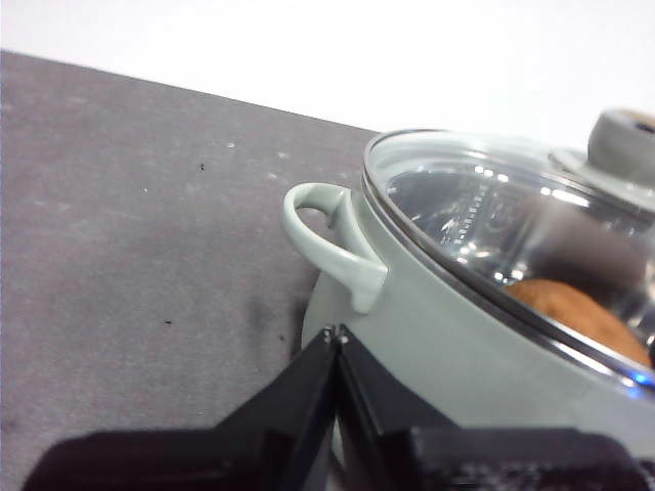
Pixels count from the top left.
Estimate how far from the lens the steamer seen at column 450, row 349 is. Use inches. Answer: 7
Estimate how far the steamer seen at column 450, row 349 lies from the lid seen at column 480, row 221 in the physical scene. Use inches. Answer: 8
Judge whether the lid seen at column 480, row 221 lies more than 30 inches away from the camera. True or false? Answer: False
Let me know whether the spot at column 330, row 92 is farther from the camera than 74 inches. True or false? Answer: False
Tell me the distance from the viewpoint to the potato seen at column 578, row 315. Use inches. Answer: 10
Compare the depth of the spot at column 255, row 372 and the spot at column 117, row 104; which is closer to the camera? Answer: spot at column 255, row 372
